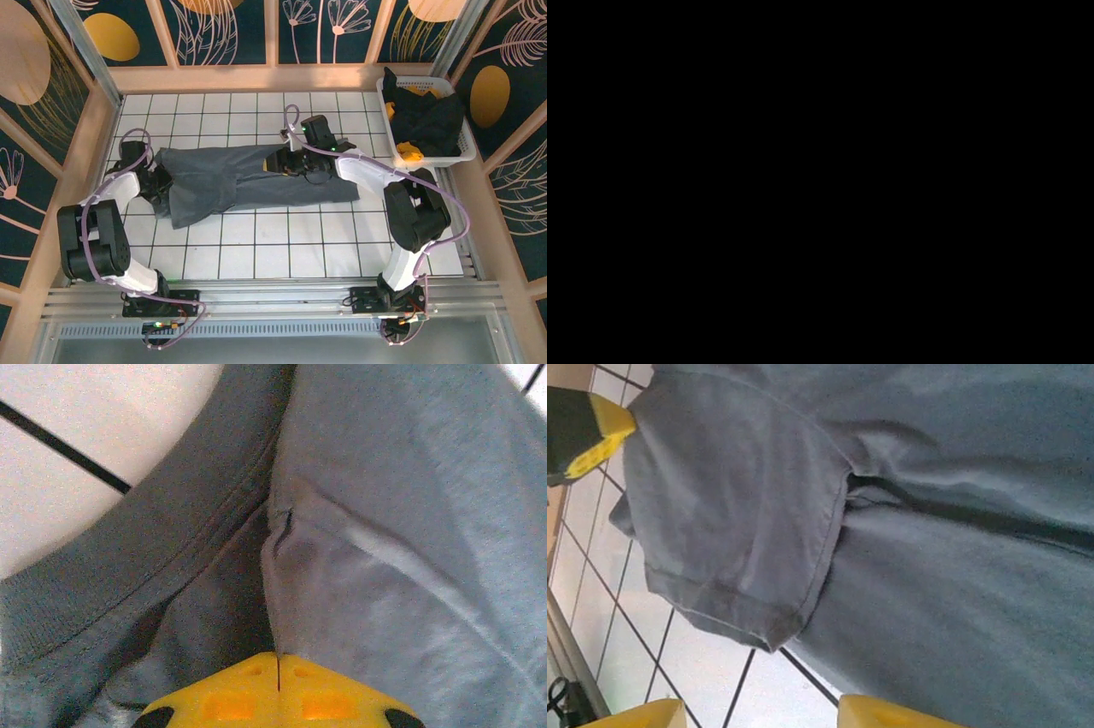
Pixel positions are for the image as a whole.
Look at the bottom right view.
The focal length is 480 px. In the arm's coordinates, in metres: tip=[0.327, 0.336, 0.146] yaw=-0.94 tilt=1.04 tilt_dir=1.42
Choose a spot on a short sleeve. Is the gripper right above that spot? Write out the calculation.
Short sleeve: pixel (740, 516)
Spot straight below the gripper: (1038, 676)
Offset right in the image ≈ -0.164 m
Offset up in the image ≈ 0.094 m
Image right, in the arm's axes = (cos(yaw), sin(yaw)) = (cos(-0.94), sin(-0.94)) = (0.590, -0.808)
Image up, in the arm's axes = (-sin(yaw), cos(yaw)) = (0.808, 0.590)
Move = offset right * image right + offset up * image up = -0.164 * (0.590, -0.808) + 0.094 * (0.808, 0.590) = (-0.021, 0.188) m
Goal = tip + move = (0.327, 0.336) + (-0.021, 0.188) = (0.306, 0.524) m
Length of the move = sqrt((-0.021)^2 + 0.188^2) = 0.189 m
Lined up (within 0.02 m)? 0.189 >= 0.02, so no
